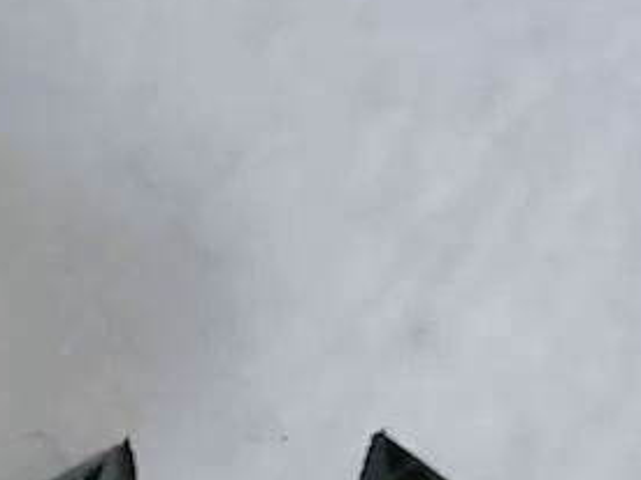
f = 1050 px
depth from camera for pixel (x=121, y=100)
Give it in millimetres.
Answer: 160 mm
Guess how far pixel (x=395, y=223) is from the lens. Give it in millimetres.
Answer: 163 mm
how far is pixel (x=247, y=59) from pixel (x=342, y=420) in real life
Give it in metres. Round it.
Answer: 0.06 m
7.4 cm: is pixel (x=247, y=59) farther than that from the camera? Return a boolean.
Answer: true
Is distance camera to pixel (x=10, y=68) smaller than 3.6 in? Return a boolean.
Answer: false
